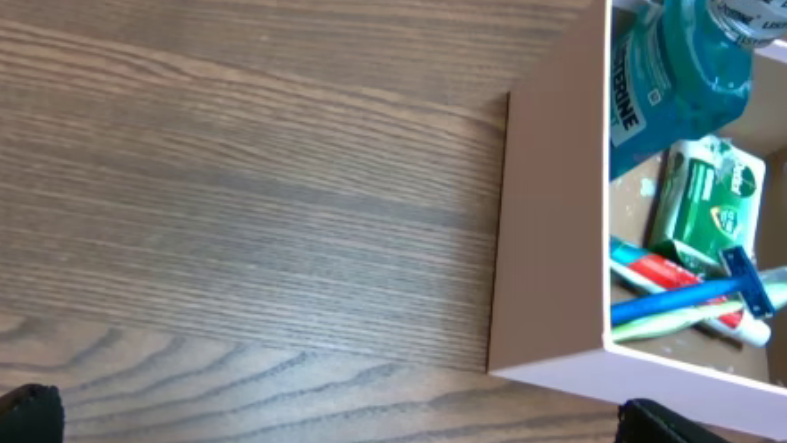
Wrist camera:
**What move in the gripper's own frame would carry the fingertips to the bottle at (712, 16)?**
Right: 15.7 centimeters, up: 4.1 centimeters, forward: 18.0 centimeters.

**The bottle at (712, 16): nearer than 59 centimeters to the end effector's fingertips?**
Yes.

